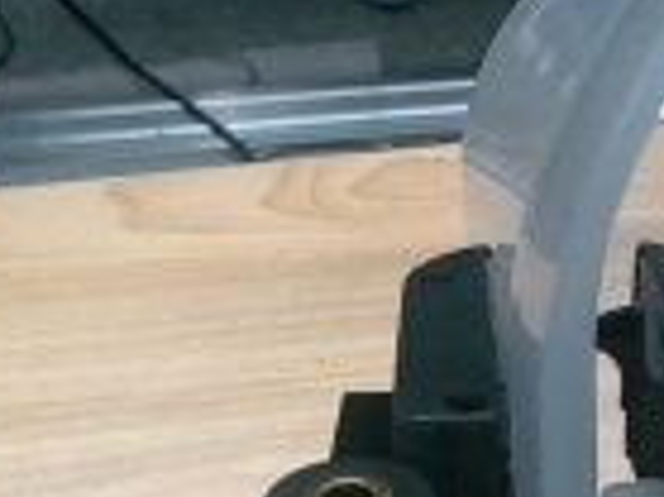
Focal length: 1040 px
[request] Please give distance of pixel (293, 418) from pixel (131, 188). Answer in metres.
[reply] 0.106 m
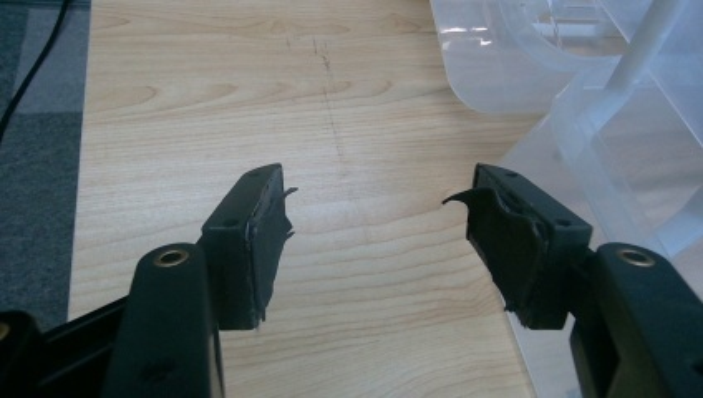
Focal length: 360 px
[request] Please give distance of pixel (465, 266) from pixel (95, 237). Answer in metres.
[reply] 0.214 m
